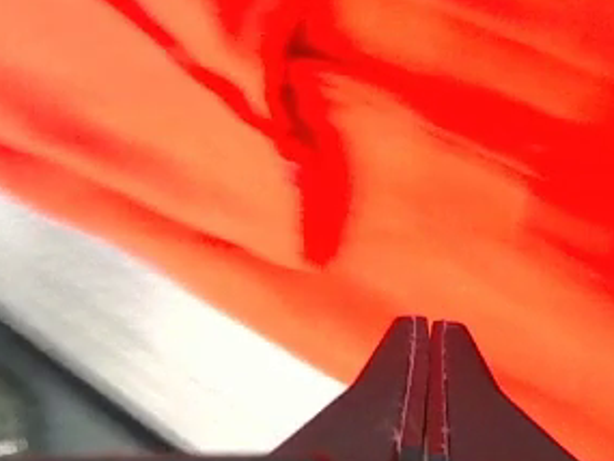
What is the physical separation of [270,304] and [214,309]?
0.136 ft

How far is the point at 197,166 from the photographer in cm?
23.2

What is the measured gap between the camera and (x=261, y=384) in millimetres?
278

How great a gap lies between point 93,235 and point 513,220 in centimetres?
17.6

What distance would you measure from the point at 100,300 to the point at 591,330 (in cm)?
20.1

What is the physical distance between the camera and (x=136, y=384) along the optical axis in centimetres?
33.3

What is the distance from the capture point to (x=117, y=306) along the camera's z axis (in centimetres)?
32.0

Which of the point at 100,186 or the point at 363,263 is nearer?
the point at 363,263

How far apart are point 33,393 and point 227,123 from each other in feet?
0.71

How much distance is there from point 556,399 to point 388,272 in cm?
5.3

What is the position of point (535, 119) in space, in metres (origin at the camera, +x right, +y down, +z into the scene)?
(0.047, -0.023, 0.171)

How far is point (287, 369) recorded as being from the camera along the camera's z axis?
0.27 meters

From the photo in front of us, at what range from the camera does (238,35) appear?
200 millimetres

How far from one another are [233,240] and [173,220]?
0.02 metres

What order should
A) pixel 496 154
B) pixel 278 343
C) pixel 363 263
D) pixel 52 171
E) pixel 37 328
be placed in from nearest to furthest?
pixel 496 154
pixel 363 263
pixel 278 343
pixel 52 171
pixel 37 328

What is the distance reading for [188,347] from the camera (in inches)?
11.74

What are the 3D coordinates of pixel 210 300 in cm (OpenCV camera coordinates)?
(-2.8, 2.1, 26.1)

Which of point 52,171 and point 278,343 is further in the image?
point 52,171

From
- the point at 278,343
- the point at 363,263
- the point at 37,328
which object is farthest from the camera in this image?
the point at 37,328

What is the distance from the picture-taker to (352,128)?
7.96 inches

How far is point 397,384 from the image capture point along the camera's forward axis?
0.356ft

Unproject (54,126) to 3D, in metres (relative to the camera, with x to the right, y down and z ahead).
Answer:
(-0.074, -0.031, 0.268)
